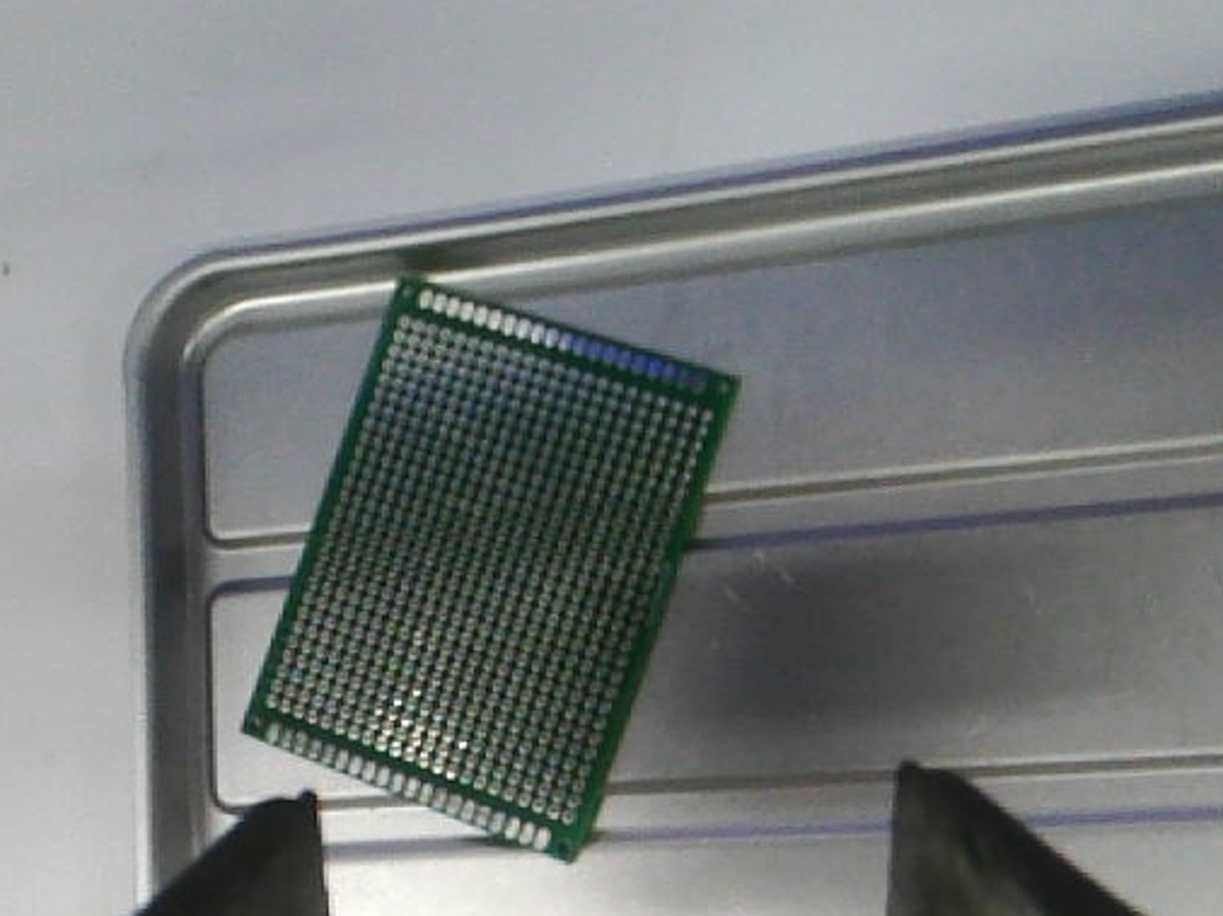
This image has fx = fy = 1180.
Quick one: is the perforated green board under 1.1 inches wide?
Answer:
no
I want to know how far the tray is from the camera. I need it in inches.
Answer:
6.8 inches
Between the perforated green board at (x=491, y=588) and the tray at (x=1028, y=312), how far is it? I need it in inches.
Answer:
3.5 inches
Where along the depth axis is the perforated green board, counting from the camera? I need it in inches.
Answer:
7.4 inches
